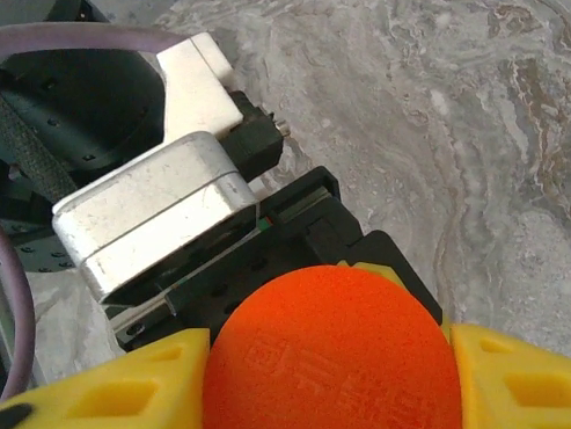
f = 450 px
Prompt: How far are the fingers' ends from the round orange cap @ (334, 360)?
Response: 14 millimeters

